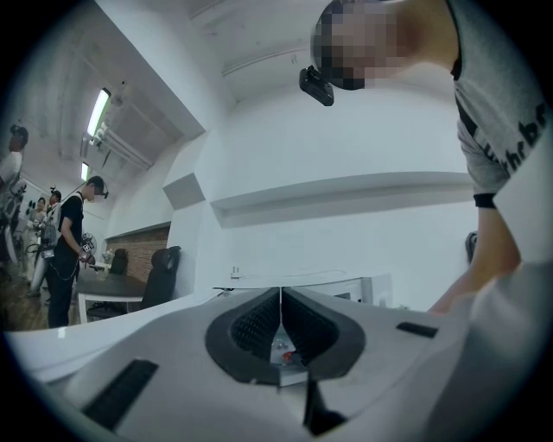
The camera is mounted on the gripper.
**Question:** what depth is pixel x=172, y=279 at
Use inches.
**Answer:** Roughly 24.2 in.

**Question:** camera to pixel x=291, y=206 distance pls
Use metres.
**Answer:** Roughly 0.795 m.

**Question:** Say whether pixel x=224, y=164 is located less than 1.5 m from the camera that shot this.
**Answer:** Yes.

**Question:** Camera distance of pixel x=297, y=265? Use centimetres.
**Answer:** Roughly 68.8 cm.

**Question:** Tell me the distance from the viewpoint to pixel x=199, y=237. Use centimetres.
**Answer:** Roughly 72.9 cm.

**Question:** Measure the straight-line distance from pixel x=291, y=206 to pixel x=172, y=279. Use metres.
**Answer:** Roughly 0.860 m.

